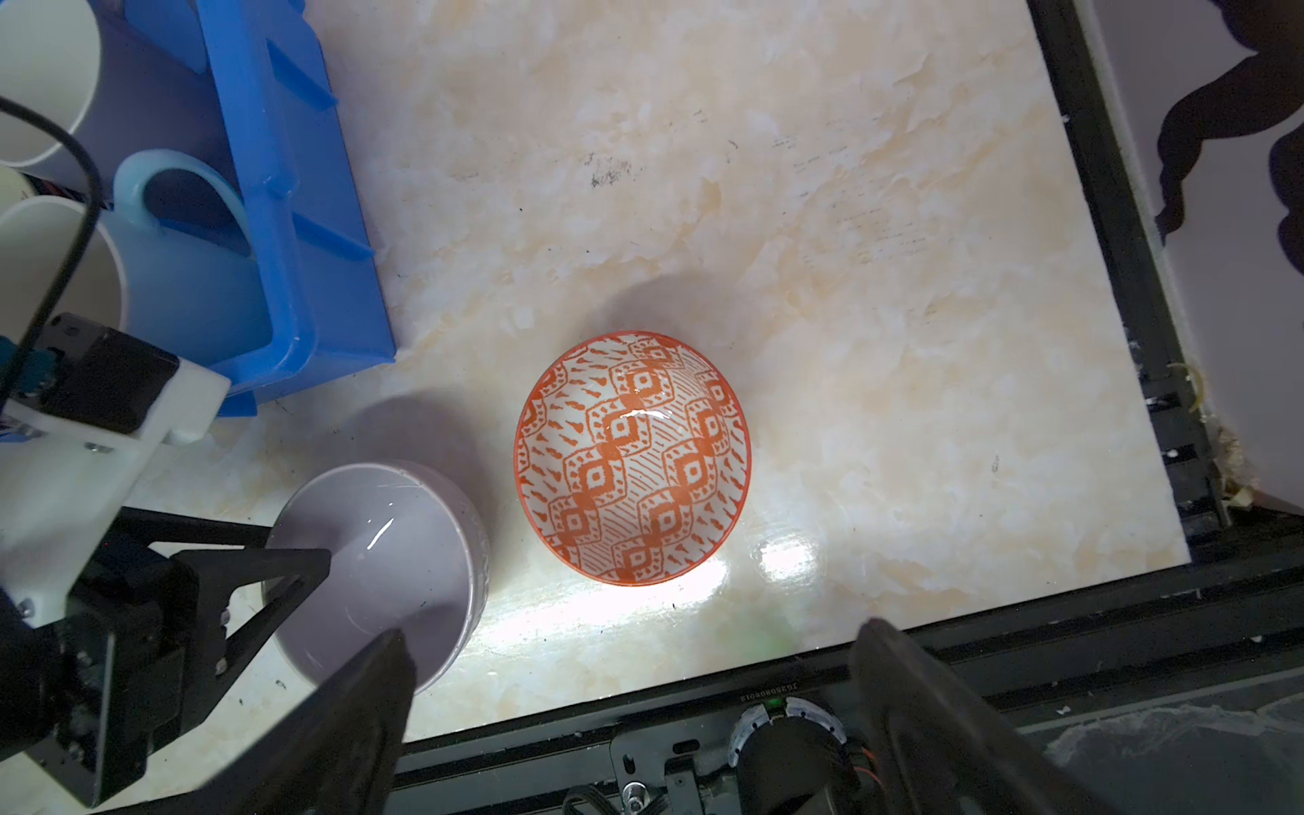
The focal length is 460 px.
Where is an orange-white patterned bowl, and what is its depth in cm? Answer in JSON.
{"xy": [632, 459], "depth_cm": 27.2}
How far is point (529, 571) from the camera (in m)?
0.289
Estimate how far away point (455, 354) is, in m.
0.295
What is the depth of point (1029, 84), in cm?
26.2
